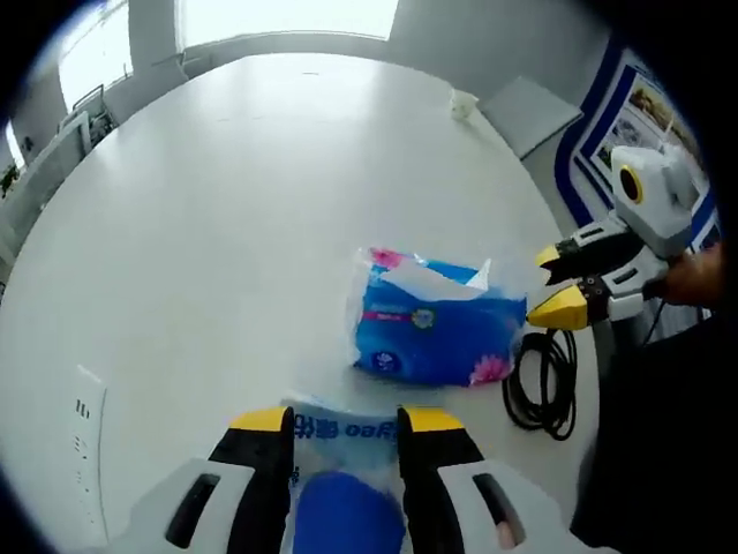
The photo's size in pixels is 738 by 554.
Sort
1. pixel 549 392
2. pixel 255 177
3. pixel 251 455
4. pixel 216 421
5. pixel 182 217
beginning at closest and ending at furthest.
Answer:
pixel 251 455, pixel 216 421, pixel 549 392, pixel 182 217, pixel 255 177

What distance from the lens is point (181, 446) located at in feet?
0.425

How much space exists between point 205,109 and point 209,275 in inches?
19.40

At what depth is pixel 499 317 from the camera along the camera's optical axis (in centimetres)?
16.3

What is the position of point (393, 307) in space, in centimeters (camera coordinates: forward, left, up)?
(16.2, -2.4, -1.0)

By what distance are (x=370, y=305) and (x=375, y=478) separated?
123 millimetres

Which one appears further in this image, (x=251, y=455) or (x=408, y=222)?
(x=408, y=222)

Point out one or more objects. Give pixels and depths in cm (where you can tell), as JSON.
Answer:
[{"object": "blue tissue pack", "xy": [436, 329], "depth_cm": 16.3}, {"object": "white table", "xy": [232, 196], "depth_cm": 24.0}, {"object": "coiled black cable", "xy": [542, 381]}]

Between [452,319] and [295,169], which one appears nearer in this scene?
[452,319]

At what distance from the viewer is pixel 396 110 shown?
0.400 meters

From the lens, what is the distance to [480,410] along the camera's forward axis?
0.173 metres

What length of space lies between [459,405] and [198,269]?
0.261 m

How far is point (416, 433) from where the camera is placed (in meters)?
0.081

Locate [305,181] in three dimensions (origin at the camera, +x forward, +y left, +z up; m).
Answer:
(0.259, 0.060, 0.129)

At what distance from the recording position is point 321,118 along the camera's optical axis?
343 mm

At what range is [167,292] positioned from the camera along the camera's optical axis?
18.3 cm

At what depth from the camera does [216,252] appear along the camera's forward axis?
207mm

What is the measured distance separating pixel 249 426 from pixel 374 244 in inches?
7.46
